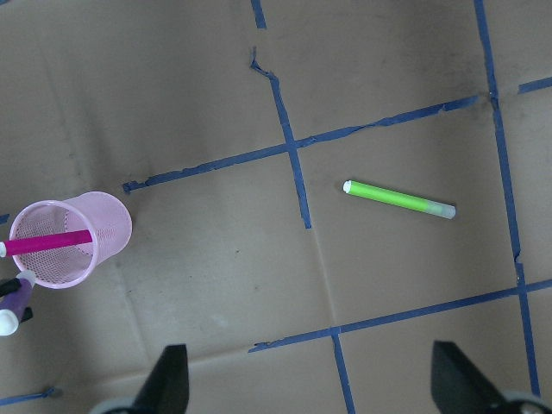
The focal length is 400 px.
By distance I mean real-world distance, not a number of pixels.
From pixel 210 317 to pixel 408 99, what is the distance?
1.176 ft

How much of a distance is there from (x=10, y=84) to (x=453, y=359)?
53.5cm

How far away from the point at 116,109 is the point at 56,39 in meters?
0.10

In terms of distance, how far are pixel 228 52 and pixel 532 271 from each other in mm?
451

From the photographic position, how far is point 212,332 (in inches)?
20.11

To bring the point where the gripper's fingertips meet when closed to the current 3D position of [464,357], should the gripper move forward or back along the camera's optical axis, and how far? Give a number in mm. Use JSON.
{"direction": "back", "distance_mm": 29}

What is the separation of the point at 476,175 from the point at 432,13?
19.1cm

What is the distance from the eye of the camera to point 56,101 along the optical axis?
46.5 centimetres

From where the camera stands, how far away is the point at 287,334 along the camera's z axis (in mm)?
509

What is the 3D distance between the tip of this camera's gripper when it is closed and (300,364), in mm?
386

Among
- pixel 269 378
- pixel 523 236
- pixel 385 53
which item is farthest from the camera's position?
pixel 269 378

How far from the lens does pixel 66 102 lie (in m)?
0.47

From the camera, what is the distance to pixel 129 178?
479 mm

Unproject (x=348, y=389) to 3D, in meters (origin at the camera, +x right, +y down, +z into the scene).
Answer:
(0.089, 0.242, 0.521)

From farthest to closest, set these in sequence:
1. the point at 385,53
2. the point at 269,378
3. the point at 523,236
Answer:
the point at 269,378 > the point at 523,236 > the point at 385,53

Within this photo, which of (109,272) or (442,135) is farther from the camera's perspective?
(109,272)

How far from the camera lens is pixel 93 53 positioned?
45.6 cm

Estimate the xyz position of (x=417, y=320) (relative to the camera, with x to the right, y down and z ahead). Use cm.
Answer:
(17.2, 14.7, 50.3)

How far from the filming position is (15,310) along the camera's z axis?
0.28 metres

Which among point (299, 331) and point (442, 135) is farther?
point (299, 331)

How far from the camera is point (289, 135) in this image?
0.47 meters

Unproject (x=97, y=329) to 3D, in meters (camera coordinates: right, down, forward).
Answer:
(-0.236, 0.162, 0.513)

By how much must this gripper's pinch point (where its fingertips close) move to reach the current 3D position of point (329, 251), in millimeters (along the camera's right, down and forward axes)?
(49, -2, 330)

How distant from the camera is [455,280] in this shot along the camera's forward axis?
493mm

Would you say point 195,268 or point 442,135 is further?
point 195,268

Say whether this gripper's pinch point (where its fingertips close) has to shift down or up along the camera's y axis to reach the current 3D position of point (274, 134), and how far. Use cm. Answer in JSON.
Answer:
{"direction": "up", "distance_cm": 14.2}

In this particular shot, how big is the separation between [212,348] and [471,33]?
1.603 feet
